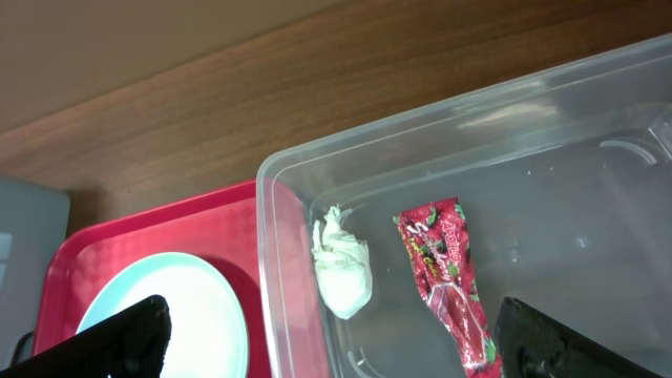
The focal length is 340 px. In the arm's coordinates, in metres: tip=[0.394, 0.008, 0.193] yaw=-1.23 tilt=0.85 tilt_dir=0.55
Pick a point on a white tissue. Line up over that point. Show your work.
White tissue: at (339, 251)
Spot straight below the gripper: (390, 324)
Gap right in the image ≈ -0.035 m
Gap up in the image ≈ 0.055 m
Image right, in the arm's axes = (cos(yaw), sin(yaw)) = (cos(-1.23), sin(-1.23)) = (0.334, -0.942)
Image up, in the arm's axes = (-sin(yaw), cos(yaw)) = (0.942, 0.334)
Move = gap right × image right + gap up × image up = -0.035 × (0.334, -0.942) + 0.055 × (0.942, 0.334) = (0.040, 0.051) m
New position = tip + move = (0.394, 0.008) + (0.040, 0.051) = (0.434, 0.059) m
Distance to move = √(0.040² + 0.051²) = 0.065 m
Lined up before the move (within 0.02 m)? 0.065 ≥ 0.02, so no
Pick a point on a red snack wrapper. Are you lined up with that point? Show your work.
Red snack wrapper: at (431, 225)
Spot straight below the gripper: (390, 324)
Gap right in the image ≈ 0.039 m
Gap up in the image ≈ 0.076 m
Image right, in the arm's axes = (cos(yaw), sin(yaw)) = (cos(-1.23), sin(-1.23)) = (0.334, -0.942)
Image up, in the arm's axes = (-sin(yaw), cos(yaw)) = (0.942, 0.334)
Move = gap right × image right + gap up × image up = 0.039 × (0.334, -0.942) + 0.076 × (0.942, 0.334) = (0.085, -0.011) m
New position = tip + move = (0.394, 0.008) + (0.085, -0.011) = (0.479, -0.003) m
Distance to move = √(0.085² + (-0.011)²) = 0.086 m
Lined up (within 0.02 m)? 0.086 ≥ 0.02, so no
